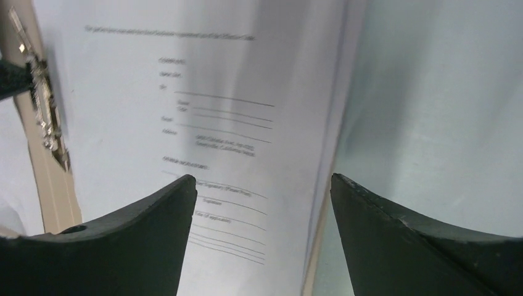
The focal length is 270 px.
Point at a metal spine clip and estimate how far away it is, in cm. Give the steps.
Pixel: (48, 116)
Edge pixels: (25, 32), (60, 165)
Span in the image = √((60 - 25)² + (165 - 32)²) = 138 px
True span ≈ 11.0 cm
Distance from the camera = focal length × true span / span in the image = 270 × 11.0 / 138 = 21.5 cm
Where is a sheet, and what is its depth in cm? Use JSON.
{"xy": [202, 76], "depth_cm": 17.4}
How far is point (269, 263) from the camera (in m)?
0.199
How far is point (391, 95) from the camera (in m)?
0.143
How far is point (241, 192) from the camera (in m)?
0.189
